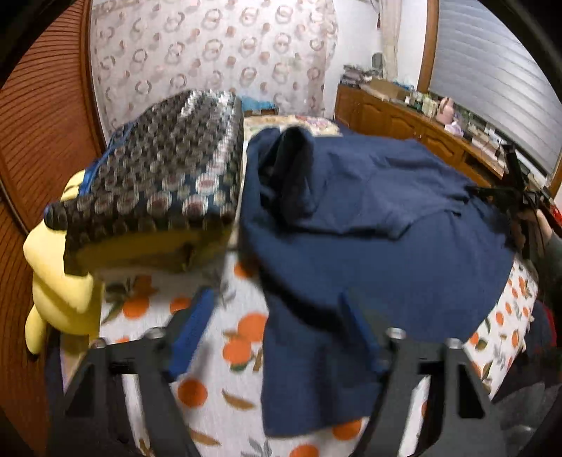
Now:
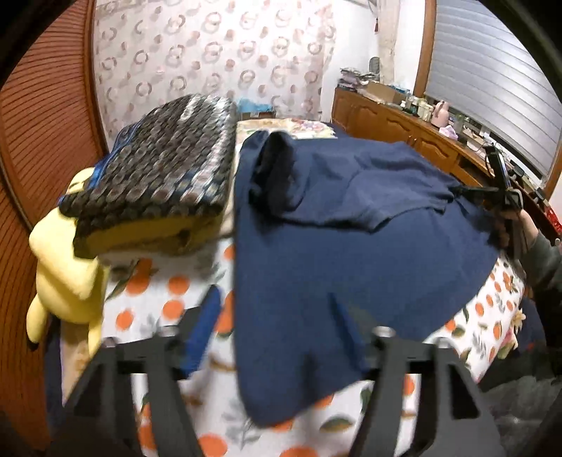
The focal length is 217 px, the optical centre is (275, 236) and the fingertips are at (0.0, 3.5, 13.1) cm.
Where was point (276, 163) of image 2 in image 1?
[294, 163]
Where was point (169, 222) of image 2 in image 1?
[170, 235]
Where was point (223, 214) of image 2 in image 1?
[231, 225]
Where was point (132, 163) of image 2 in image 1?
[126, 166]
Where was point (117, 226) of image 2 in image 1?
[110, 240]
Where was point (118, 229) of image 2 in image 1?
[112, 243]
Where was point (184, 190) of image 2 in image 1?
[186, 197]
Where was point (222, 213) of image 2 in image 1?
[231, 225]
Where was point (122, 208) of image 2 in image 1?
[113, 221]
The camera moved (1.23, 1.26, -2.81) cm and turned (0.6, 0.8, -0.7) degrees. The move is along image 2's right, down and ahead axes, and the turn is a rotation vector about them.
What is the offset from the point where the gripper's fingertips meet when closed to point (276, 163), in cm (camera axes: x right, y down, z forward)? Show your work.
In image 1: (294, 163)
Lens distortion: small
With the camera's turn undone = (294, 163) rotated by (-0.6, -0.8, 0.7) degrees = (292, 166)
Parallax in x = 292 - 276 = 16 px
Pixels from centre = 292 - 275 = 17 px
Depth = (focal length * move right - pixels from centre * move ahead) / parallax = (217 * 1.23 - 17 * (-2.81)) / 16 = (266.91 - (-47.77)) / 16 = 314.68 / 16 = 19.7 cm
Right of the camera: about 0.1 cm
Down from the camera: about -6.8 cm
Offset = (right, down, depth) - fingertips = (0.1, -6.8, 19.7) - (0.0, 3.5, 13.1) = (0.1, -10.3, 6.6) cm
Would the fingertips close on that exact spot? no
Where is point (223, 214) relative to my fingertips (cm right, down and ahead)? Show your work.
In image 1: (231, 225)
Lens distortion: small
With the camera's turn undone = (231, 225) rotated by (-0.6, -0.8, 0.7) degrees = (228, 227)
Parallax in y = 227 - 214 = 13 px
Pixels from centre = 227 - 236 = -9 px
Depth = (focal length * move down - pixels from centre * move ahead) / parallax = (217 * 1.26 - (-9) * (-2.81)) / 13 = (273.42 - 25.29) / 13 = 248.13 / 13 = 19.1 cm
Right of the camera = (x - centre x) * depth / focal length = (223 - 275) * 19.1 / 217 = -4.6 cm
Down from the camera = (y - centre y) * depth / focal length = (214 - 236) * 19.1 / 217 = -1.9 cm
Offset = (right, down, depth) - fingertips = (-4.6, -1.9, 19.1) - (0.0, 3.5, 13.1) = (-4.6, -5.4, 6.0) cm
Would the fingertips close on that exact spot? no
